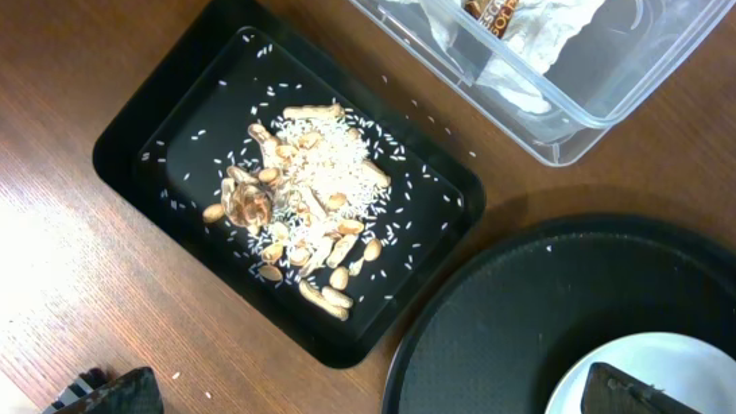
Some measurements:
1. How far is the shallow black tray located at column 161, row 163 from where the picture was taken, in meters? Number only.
0.379
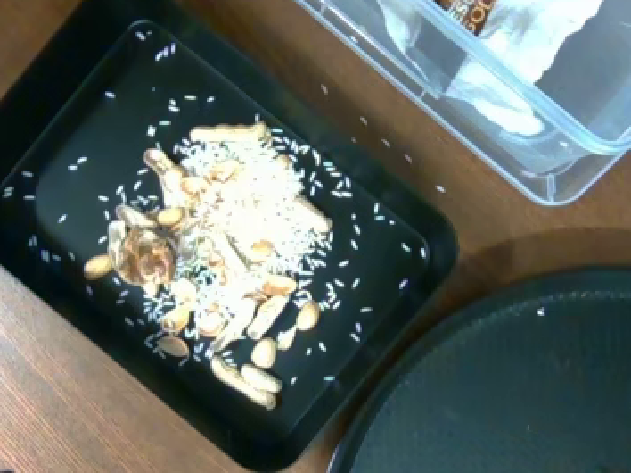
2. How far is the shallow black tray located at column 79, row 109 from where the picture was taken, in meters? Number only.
0.380
